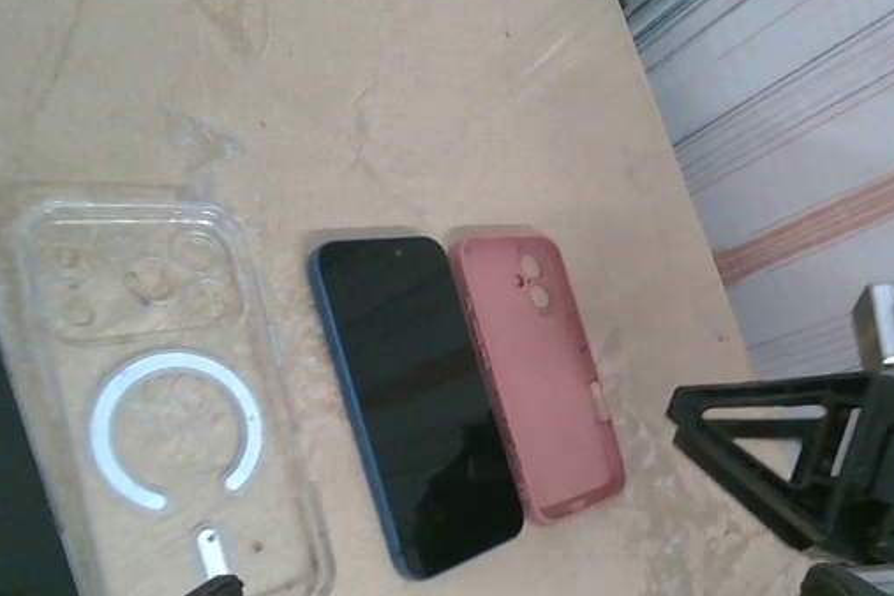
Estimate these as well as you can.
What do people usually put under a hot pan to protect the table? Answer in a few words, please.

A trivet or heat-resistant mat

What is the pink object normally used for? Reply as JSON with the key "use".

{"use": "protecting a phone from drops and scratches"}

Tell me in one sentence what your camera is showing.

A phone with a dark screen and blue edges lies on a worn, pale surface between a clear phone case with a white ring and an empty pink phone case, with striped fabric visible at the upper right.

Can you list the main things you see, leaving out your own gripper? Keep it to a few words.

Phone, pink case, clear case, dark object at left edge

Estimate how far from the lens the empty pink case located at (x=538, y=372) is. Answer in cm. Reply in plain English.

It's roughly 36.7 centimetres from the lens.

